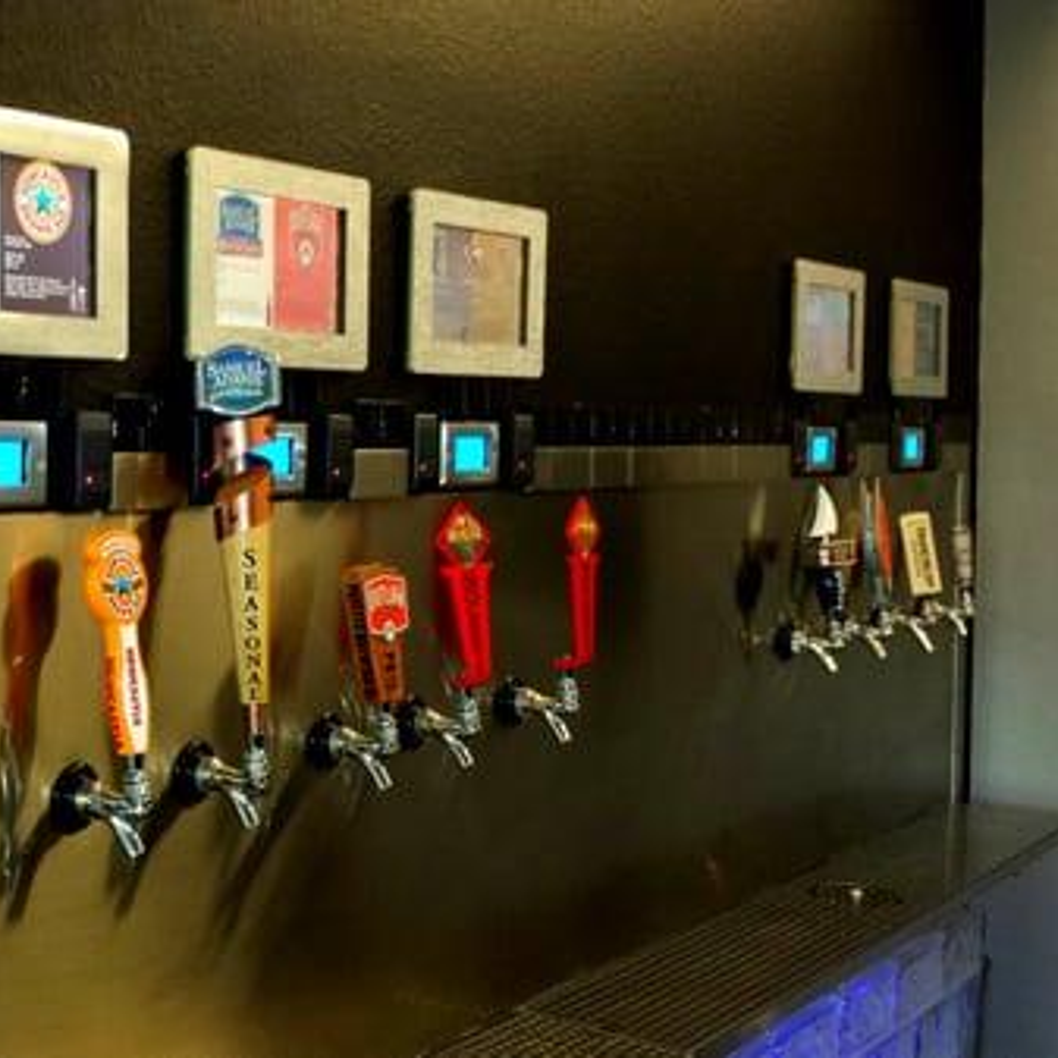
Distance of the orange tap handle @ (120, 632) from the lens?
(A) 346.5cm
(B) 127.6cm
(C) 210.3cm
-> (C)
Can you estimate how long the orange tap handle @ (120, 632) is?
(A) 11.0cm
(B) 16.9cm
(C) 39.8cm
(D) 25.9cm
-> (B)
